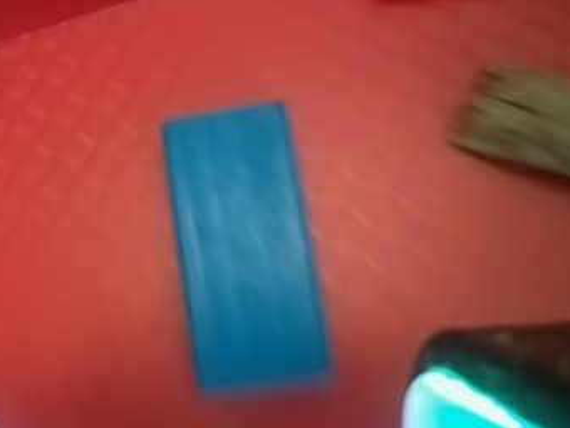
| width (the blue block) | 3 centimetres |
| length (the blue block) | 6 centimetres |
